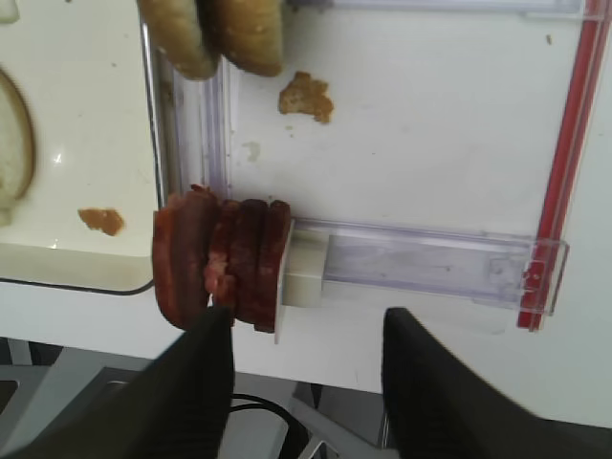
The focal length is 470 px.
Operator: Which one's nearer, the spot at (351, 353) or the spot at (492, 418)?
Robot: It's the spot at (492, 418).
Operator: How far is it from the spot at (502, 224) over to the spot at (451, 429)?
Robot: Roughly 17.5 cm.
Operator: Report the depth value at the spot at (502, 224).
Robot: The spot at (502, 224) sits about 22.5 cm away.
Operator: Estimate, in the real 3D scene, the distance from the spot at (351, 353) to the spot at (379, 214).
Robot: Roughly 8.5 cm in a straight line.
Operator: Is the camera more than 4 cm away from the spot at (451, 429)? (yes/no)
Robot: Yes
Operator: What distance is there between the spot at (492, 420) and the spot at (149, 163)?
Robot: Looks like 21.2 cm.
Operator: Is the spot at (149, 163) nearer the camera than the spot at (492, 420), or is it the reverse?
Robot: The spot at (492, 420) is closer to the camera.
